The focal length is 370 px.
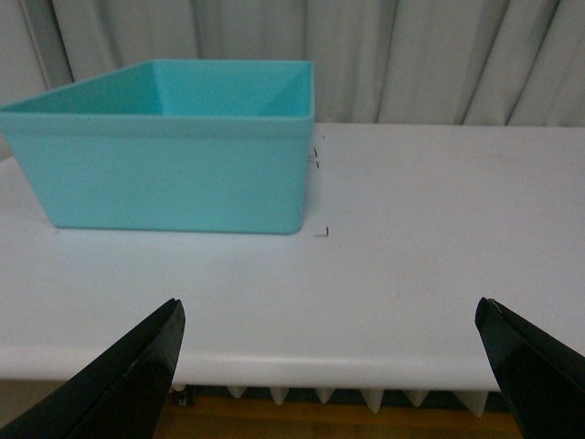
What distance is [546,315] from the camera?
0.278 metres

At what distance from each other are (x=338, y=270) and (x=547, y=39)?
0.531 metres

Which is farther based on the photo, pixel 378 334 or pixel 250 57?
pixel 250 57

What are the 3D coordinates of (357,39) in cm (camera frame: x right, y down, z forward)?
(10.2, -28.7, 56.3)

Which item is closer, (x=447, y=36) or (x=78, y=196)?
(x=78, y=196)

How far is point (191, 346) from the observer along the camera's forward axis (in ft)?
0.805

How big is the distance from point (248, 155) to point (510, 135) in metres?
0.544

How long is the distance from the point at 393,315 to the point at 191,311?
0.496ft

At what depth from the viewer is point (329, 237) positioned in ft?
1.172

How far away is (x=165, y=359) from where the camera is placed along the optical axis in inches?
3.49

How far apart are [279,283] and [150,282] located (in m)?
0.106

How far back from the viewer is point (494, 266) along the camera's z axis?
0.327m

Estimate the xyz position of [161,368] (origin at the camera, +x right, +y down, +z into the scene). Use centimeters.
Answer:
(-3.1, 3.4, 8.7)

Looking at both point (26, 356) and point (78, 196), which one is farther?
point (78, 196)

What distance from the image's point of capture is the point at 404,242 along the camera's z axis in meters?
0.352

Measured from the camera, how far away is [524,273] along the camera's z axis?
32.0cm

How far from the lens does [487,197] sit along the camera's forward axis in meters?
0.444

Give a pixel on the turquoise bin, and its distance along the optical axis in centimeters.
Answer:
(174, 174), 31.6 centimeters
